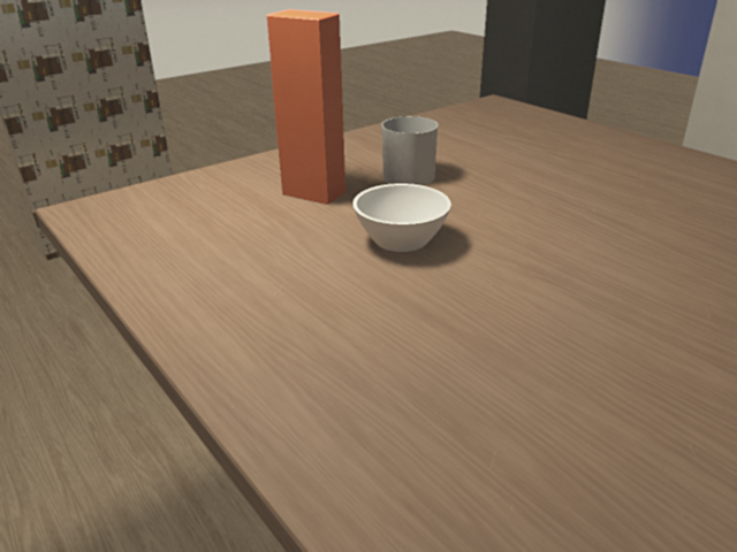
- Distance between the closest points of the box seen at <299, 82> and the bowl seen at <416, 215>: 8.1 centimetres
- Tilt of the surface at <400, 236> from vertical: 26°
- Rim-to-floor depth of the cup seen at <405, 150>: 7.3 centimetres
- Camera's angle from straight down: 59°
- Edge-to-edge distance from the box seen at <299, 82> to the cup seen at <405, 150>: 6.6 centimetres
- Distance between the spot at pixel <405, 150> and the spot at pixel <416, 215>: 13.1 centimetres
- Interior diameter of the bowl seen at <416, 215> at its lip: 10.5 centimetres
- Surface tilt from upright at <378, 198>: 21°
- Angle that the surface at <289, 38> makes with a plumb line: 0°
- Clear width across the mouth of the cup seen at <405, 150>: 7.6 centimetres
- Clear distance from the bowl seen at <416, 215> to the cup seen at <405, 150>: 10.3 centimetres
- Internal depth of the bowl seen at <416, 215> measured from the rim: 4.5 centimetres
